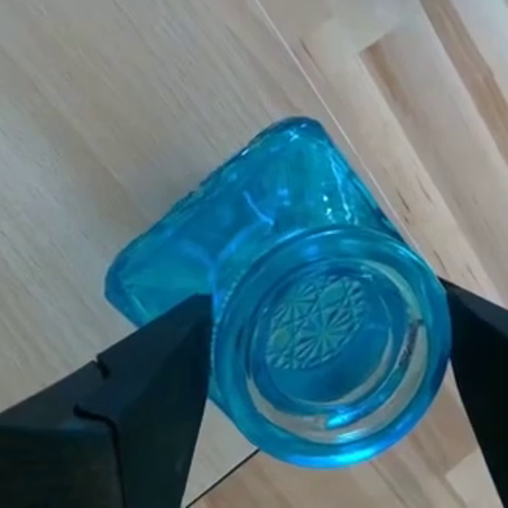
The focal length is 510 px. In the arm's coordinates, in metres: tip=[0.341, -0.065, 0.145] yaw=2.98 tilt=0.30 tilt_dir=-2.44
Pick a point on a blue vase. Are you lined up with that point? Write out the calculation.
Blue vase: at (354, 318)
Where the gripper would land: (330, 314)
Gap right in the picture ≈ 0.004 m
Gap up in the picture ≈ 0.000 m
Picture right, in the arm's axes = (cos(yaw), sin(yaw)) = (cos(2.98), sin(2.98)) = (-0.987, 0.161)
Picture up, in the arm's axes = (-sin(yaw), cos(yaw)) = (-0.161, -0.987)
Move = gap right * picture right + gap up * picture up = 0.004 * (-0.987, 0.161) + 0.000 * (-0.161, -0.987) = (-0.004, 0.001) m
Goal = tip + move = (0.341, -0.065) + (-0.004, 0.001) = (0.337, -0.064) m
Distance to move = sqrt((-0.004)^2 + 0.001^2) = 0.004 m
Lined up (within 0.02 m)? 0.004 < 0.02, so yes
